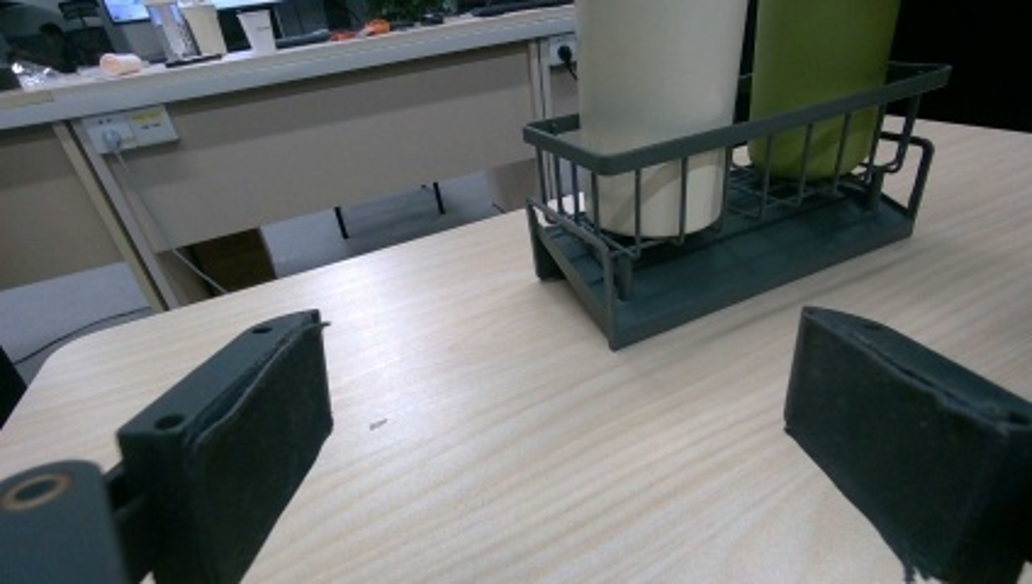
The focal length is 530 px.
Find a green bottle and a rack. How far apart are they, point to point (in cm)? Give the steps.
Green bottle: pixel (821, 37), depth: about 28.8 cm
Rack: pixel (797, 225), depth: about 33.3 cm
Offset in the image plane: about 9.8 cm
Depth offset = 33.3 - 28.8 = 4.5 cm
Straight-line distance = sqrt(offset in the image plane^2 + depth offset^2) = sqrt(9.8^2 + 4.5^2) = 10.8 cm
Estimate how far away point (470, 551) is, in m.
0.191
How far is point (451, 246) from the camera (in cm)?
42.8
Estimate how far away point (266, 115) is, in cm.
131.6
